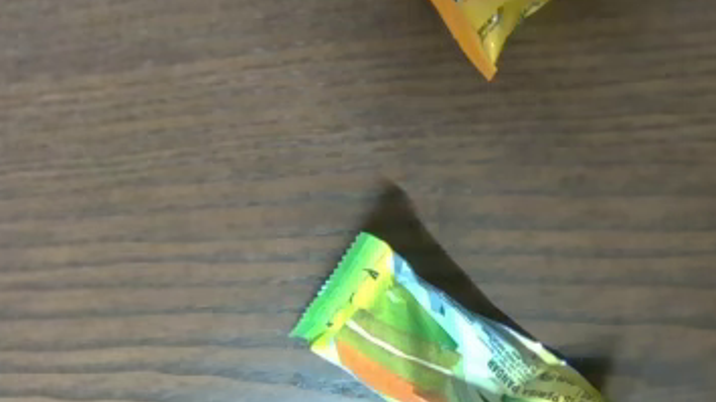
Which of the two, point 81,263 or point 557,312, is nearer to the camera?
point 557,312

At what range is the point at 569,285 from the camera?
23.4 centimetres

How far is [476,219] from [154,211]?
0.122m

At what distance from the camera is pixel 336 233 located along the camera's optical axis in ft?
0.812

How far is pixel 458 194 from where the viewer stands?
0.792ft

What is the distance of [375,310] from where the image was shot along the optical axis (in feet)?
0.713

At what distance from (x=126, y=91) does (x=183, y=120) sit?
0.98 inches

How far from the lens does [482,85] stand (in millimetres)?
242

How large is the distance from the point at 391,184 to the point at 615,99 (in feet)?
0.285

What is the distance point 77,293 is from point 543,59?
19.8cm

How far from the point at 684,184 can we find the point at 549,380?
0.086 meters

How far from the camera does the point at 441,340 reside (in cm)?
21.7

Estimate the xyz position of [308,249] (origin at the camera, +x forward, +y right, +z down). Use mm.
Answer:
(249, -18, 19)

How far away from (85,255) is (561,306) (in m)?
0.182

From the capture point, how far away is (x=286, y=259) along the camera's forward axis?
0.250 m

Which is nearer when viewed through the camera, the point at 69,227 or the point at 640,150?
the point at 640,150

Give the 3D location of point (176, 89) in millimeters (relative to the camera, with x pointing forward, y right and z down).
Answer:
(259, -68, -42)

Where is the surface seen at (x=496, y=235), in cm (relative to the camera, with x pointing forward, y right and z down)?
(23.8, 5.1, 1.3)

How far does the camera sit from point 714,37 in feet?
0.753

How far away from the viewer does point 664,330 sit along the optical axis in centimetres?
22.8
